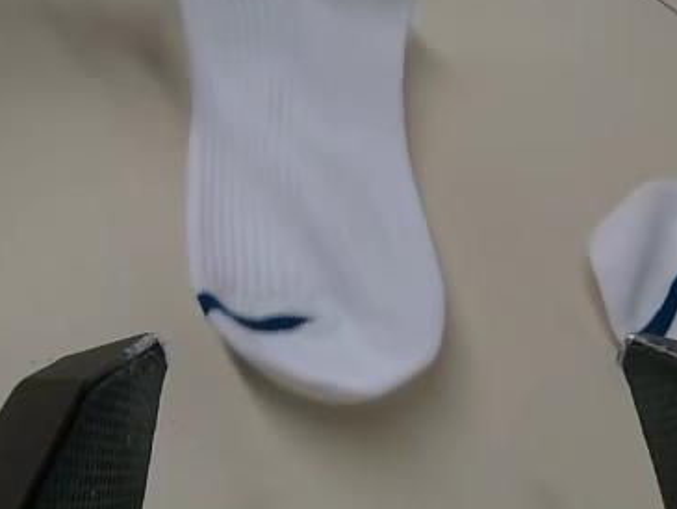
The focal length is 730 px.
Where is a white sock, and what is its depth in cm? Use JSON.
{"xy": [314, 266], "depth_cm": 21.8}
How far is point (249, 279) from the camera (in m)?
0.215
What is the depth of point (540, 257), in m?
0.232
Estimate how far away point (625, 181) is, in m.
0.258
